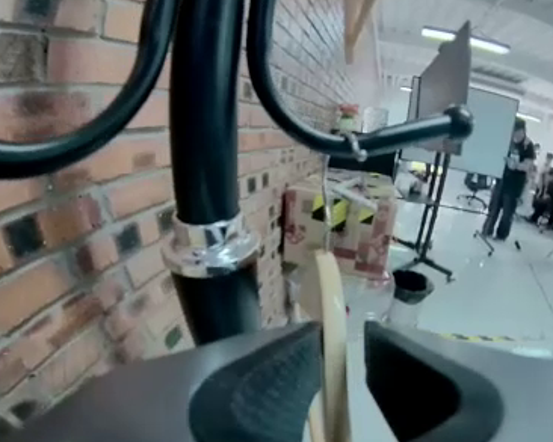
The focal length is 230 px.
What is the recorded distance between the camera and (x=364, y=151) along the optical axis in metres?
0.091

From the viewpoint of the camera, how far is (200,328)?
0.122 metres

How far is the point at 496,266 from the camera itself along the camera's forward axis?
1.501 meters

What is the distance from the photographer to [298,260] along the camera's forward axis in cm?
86.0

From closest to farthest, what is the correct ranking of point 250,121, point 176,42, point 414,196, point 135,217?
1. point 176,42
2. point 135,217
3. point 250,121
4. point 414,196

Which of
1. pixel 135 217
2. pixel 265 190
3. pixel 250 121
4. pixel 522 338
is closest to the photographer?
pixel 135 217

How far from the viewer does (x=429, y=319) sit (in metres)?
1.114

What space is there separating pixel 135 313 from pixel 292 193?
56.4 centimetres

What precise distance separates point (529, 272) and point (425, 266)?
1228 mm

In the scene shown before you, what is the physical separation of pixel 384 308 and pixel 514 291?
1.382 metres

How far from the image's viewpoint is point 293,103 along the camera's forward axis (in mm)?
726

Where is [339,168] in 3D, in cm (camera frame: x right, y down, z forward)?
(35.2, -30.8, 125.1)

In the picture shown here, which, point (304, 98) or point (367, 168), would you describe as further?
point (367, 168)

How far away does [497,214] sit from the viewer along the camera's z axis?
195.7 centimetres

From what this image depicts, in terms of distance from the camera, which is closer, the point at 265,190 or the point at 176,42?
the point at 176,42

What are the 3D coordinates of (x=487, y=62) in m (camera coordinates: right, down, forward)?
(3.334, -2.766, 2.258)

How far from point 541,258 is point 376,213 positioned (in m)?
2.814

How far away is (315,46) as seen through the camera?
0.751m

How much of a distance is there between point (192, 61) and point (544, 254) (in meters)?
3.550

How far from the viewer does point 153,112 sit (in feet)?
1.028

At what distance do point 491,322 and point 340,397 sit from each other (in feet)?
5.508

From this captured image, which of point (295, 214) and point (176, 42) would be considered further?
point (295, 214)

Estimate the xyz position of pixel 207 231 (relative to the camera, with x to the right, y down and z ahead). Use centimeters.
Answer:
(-3.0, 0.5, 10.2)
